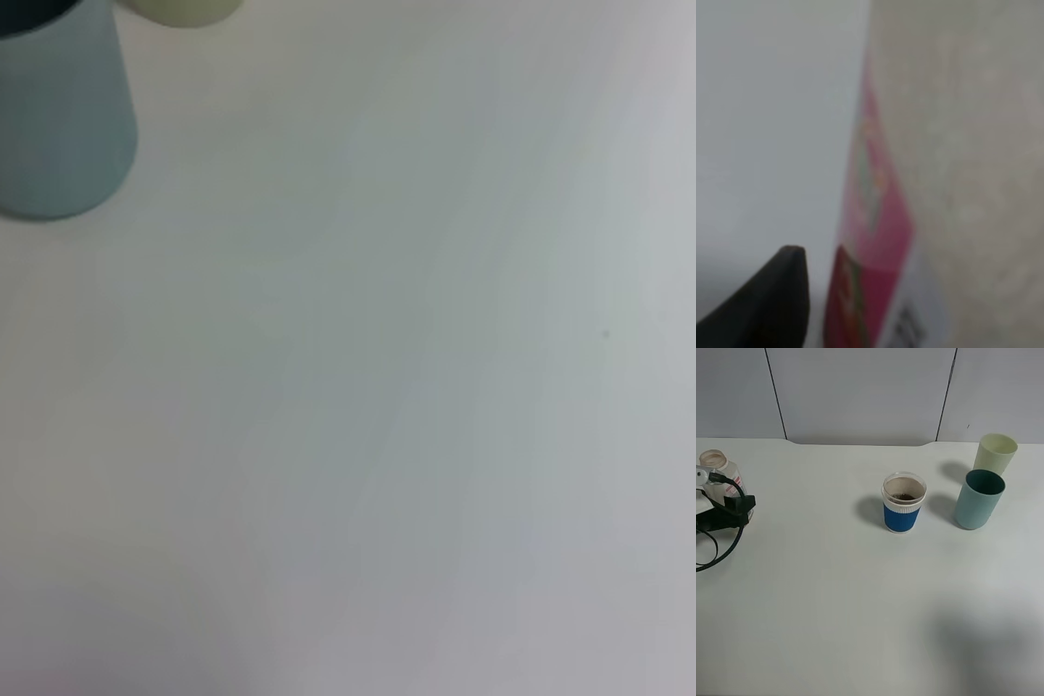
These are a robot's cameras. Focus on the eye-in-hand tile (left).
In which lateral direction, left or right, does the teal cup at [14, 64] sit relative to the gripper? -> left
Tool tip moves 10 centimeters along its heading. Still short of the teal cup at [14, 64] afterwards? -> yes
